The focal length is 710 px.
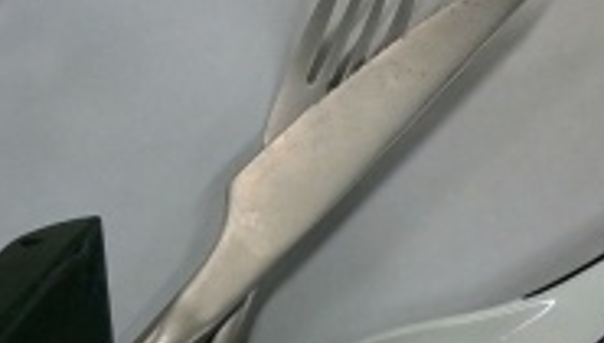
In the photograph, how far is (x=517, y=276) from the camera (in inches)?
6.50

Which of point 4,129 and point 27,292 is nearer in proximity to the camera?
point 27,292

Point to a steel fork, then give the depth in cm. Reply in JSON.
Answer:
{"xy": [347, 11], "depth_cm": 18.3}

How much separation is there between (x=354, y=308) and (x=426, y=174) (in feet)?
0.122

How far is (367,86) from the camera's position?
0.164 metres

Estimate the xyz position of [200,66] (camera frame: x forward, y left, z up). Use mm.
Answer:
(175, 25, 25)

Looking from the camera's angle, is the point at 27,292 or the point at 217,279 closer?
the point at 27,292

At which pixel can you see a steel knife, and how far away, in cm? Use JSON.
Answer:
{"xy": [347, 142], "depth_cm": 16.1}

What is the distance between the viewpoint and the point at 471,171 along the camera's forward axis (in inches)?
6.79

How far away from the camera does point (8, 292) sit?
0.248 ft

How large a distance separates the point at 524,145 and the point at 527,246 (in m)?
0.026

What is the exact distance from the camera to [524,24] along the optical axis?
0.612ft

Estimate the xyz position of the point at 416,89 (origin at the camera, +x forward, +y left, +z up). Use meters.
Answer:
(0.165, -0.027, 0.019)

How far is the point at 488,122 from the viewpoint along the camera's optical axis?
0.580ft

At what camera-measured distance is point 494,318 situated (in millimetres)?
152

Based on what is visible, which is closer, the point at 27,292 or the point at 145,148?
the point at 27,292

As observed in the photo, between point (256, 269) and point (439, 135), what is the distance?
0.057 meters

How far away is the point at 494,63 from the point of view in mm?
182

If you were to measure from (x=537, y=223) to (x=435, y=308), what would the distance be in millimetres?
33
